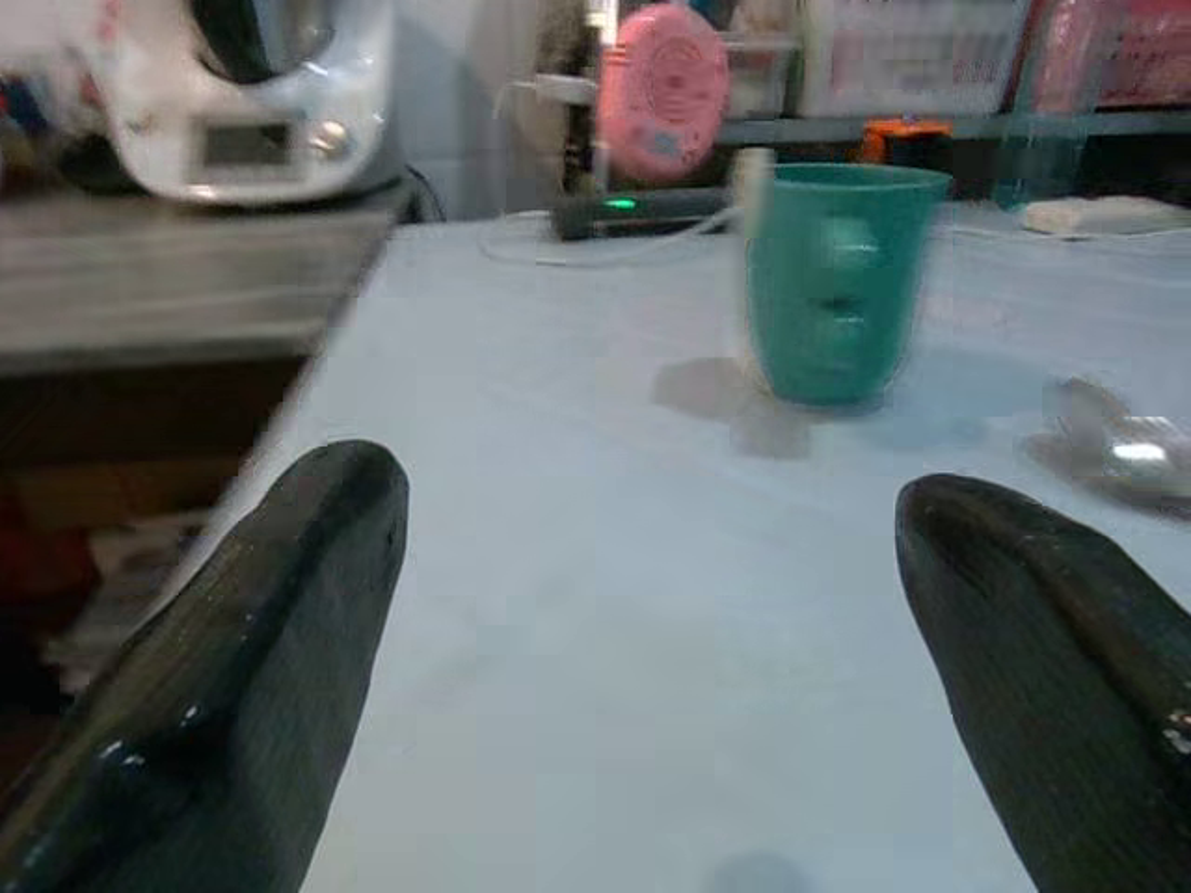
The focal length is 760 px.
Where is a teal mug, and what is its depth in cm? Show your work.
Pixel: (832, 278)
Opposite edges: (745, 254), (915, 301)
Size in the image = √((915 − 745)² + (301 − 254)²) = 176 px
True size ≈ 7.0 cm
Depth = focal length × true size ÷ size in the image = 760 × 7.0 ÷ 176 = 30.2 cm
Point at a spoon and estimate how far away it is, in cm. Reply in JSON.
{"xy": [1124, 453], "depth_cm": 26.3}
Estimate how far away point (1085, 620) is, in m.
0.066
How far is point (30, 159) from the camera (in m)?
0.956
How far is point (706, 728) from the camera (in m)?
0.182
